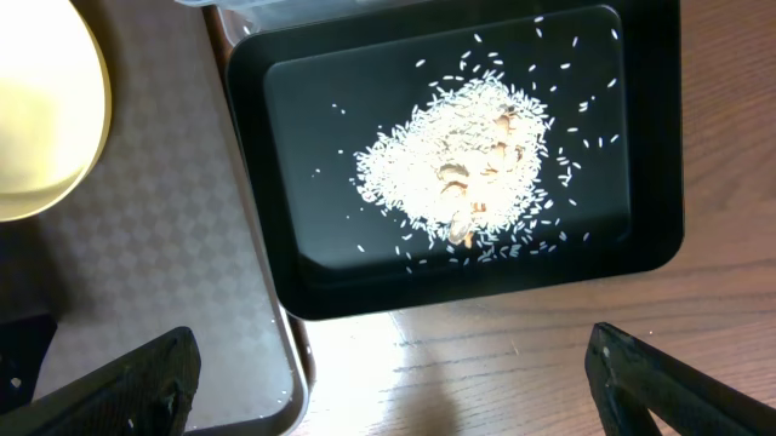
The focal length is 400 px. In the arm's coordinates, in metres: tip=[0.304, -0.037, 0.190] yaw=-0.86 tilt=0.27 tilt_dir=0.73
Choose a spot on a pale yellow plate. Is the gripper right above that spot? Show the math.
Pale yellow plate: pixel (55, 85)
Spot straight below the gripper: (386, 220)
Gap right in the picture ≈ -0.236 m
Gap up in the picture ≈ 0.095 m
Picture right, in the arm's axes = (cos(yaw), sin(yaw)) = (cos(-0.86), sin(-0.86)) = (0.652, -0.758)
Picture up, in the arm's axes = (-sin(yaw), cos(yaw)) = (0.758, 0.652)
Move = gap right × picture right + gap up × picture up = -0.236 × (0.652, -0.758) + 0.095 × (0.758, 0.652) = (-0.082, 0.241) m
Goal = tip + move = (0.304, -0.037) + (-0.082, 0.241) = (0.222, 0.204) m
Length of the move = √((-0.082)² + 0.241²) = 0.255 m
Lined up (within 0.02 m)? 0.255 ≥ 0.02, so no
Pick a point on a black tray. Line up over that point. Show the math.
Black tray: pixel (313, 67)
Spot straight below the gripper: (386, 220)
Gap right in the picture ≈ -0.052 m
Gap up in the picture ≈ 0.108 m
Picture right, in the arm's axes = (cos(yaw), sin(yaw)) = (cos(-0.86), sin(-0.86)) = (0.652, -0.758)
Picture up, in the arm's axes = (-sin(yaw), cos(yaw)) = (0.758, 0.652)
Move = gap right × picture right + gap up × picture up = -0.052 × (0.652, -0.758) + 0.108 × (0.758, 0.652) = (0.048, 0.110) m
Goal = tip + move = (0.304, -0.037) + (0.048, 0.110) = (0.352, 0.073) m
Length of the move = √(0.048² + 0.110²) = 0.120 m
Lined up already (within 0.02 m)? 0.120 ≥ 0.02, so no
